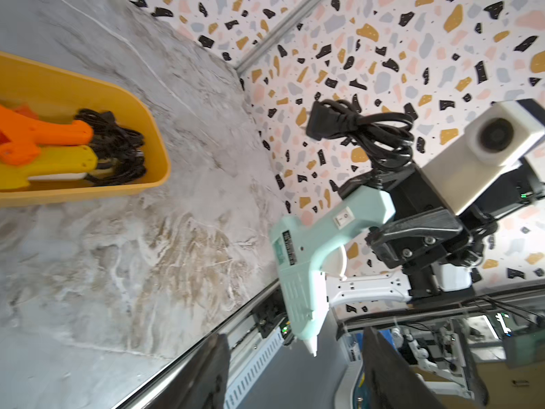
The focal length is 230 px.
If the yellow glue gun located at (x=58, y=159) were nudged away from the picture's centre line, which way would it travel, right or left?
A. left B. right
A.
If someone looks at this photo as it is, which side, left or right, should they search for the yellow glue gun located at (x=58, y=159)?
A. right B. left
B.
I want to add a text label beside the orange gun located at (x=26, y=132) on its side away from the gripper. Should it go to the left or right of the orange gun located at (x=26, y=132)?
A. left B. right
A.
